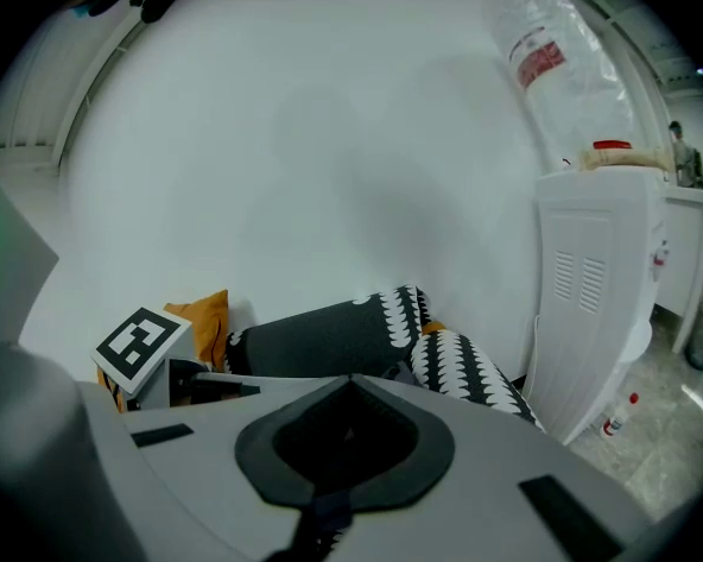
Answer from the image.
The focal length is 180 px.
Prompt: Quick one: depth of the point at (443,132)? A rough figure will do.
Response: 335 mm.

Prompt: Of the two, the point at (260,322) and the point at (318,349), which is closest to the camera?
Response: The point at (318,349).

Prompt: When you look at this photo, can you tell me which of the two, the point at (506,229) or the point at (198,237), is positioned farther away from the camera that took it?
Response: The point at (198,237).

